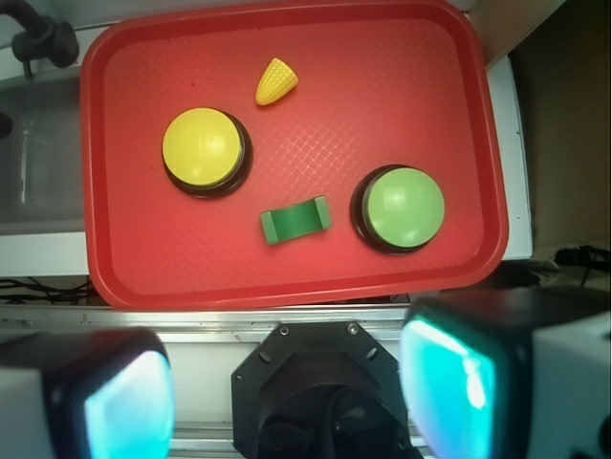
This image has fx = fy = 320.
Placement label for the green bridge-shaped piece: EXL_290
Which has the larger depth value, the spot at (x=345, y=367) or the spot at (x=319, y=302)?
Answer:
Looks like the spot at (x=319, y=302).
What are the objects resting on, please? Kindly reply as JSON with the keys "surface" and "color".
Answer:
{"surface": "tray", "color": "red"}
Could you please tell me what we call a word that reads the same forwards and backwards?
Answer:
A palindrome.
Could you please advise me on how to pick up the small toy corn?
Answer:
Grip it gently across its sides, as its tapered shape could slip or roll.
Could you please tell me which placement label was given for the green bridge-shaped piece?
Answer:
The placement label for the green bridge-shaped piece is EXL_290.
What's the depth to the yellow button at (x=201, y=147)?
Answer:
The camera is 0.279 m from the yellow button at (x=201, y=147).
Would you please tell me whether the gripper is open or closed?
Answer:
It is open.
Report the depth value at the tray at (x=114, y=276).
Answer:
0.295 m or so.
